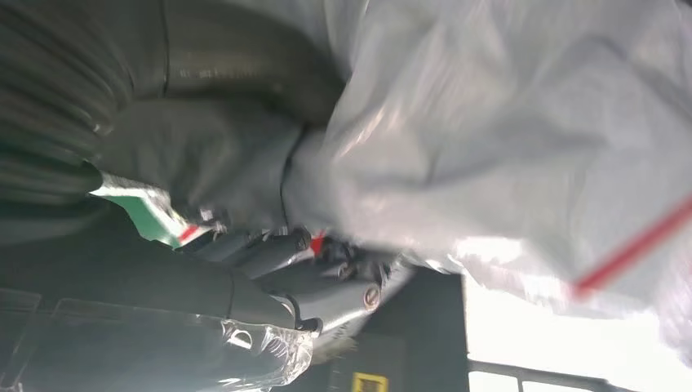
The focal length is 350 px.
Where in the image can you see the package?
(506,122)

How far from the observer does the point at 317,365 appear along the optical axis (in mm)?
252

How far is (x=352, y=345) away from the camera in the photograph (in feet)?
0.856

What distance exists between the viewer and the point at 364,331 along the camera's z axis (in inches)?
10.50

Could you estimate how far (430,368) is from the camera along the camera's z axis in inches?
9.80
